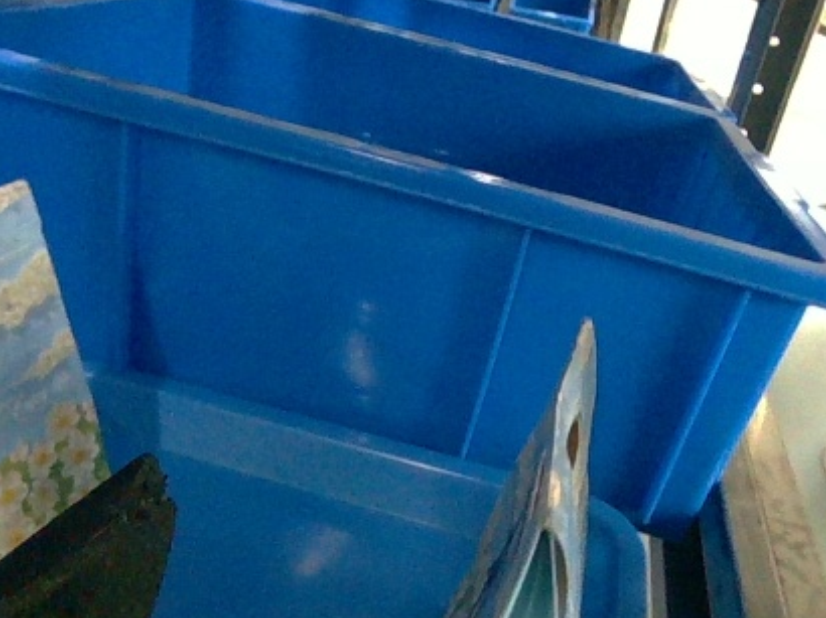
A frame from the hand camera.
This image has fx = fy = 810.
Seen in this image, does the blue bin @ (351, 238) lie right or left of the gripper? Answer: left
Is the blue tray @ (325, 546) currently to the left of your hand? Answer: yes
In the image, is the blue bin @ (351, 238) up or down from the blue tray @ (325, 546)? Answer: up
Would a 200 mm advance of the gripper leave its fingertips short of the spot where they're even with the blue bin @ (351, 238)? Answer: yes
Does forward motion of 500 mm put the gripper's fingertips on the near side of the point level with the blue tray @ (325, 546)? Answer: no
